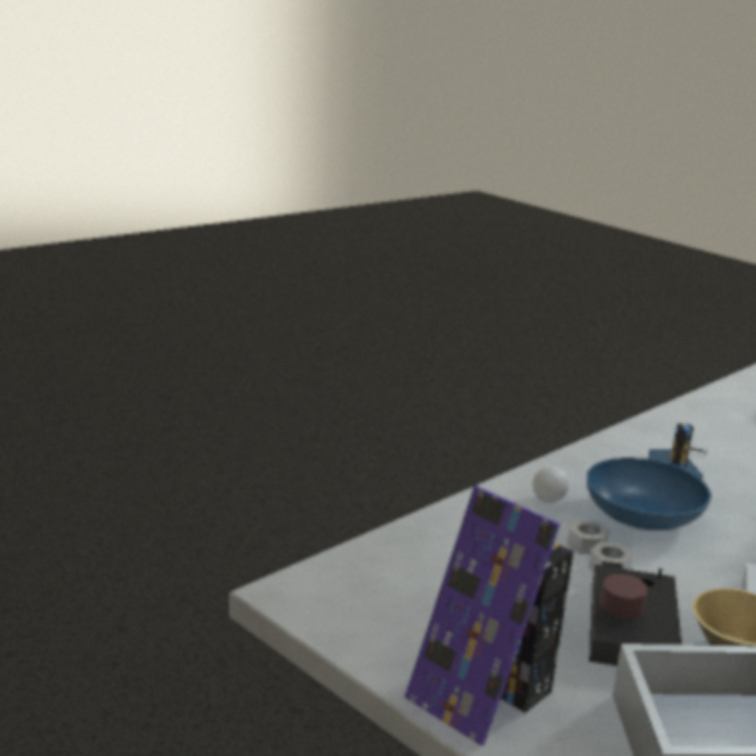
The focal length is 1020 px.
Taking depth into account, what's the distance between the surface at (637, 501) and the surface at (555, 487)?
109 millimeters
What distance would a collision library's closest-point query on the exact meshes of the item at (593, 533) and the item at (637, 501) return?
21 millimeters
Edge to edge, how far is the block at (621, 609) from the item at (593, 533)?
57 millimeters
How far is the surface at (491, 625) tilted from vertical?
21 degrees
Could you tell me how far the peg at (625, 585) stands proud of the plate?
22 millimeters
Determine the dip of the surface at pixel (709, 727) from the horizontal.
0 degrees
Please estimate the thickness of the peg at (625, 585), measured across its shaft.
40 millimeters
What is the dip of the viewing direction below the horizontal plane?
21 degrees
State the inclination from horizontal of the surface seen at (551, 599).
90 degrees
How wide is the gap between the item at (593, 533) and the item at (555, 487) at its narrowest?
60 millimeters
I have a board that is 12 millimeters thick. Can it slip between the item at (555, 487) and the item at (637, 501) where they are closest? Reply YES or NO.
YES
